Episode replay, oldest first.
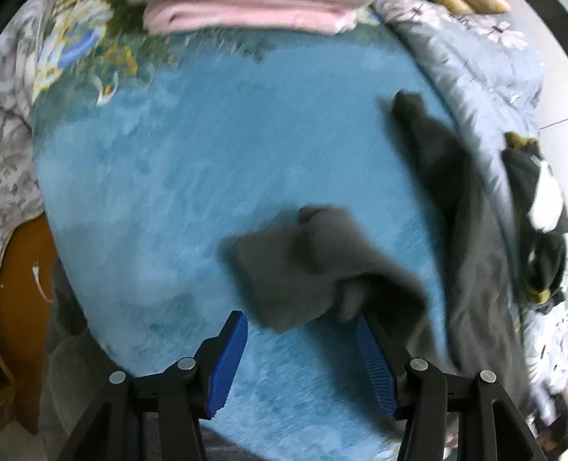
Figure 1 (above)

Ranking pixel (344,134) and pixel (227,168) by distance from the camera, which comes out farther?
Pixel (344,134)

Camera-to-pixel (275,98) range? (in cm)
24.1 centimeters

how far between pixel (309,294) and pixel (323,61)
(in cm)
29.8 centimeters

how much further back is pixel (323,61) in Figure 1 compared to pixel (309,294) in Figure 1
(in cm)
10.6 centimeters

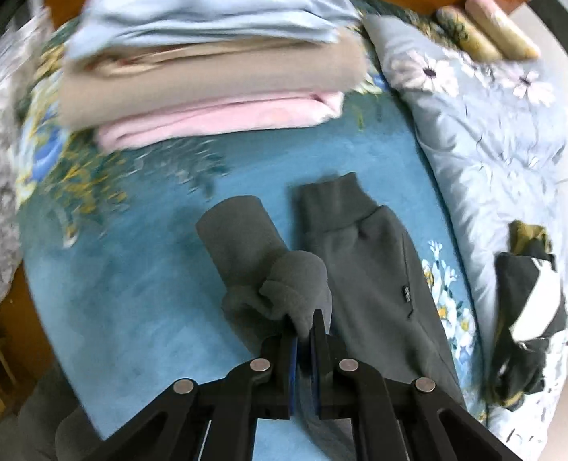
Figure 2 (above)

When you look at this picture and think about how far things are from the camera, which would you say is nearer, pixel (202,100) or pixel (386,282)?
Pixel (202,100)

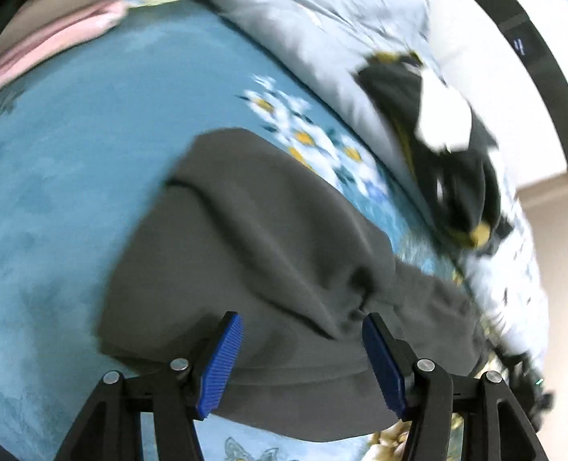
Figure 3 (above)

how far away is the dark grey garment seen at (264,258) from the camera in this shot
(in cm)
15.3 centimeters

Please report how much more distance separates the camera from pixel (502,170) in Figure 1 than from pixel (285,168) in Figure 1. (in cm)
10.1 centimeters

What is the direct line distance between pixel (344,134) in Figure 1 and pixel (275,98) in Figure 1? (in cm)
8.8 centimeters

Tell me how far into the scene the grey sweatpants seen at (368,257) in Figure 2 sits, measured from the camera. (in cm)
24.7 centimeters

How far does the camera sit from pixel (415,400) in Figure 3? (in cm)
5.5 centimeters

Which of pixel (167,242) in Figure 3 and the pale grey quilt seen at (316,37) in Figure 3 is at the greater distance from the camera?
The pale grey quilt seen at (316,37) in Figure 3

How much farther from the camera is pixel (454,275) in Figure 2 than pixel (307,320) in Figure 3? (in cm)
16.4 centimeters

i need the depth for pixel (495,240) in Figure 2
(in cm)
31.4 centimeters

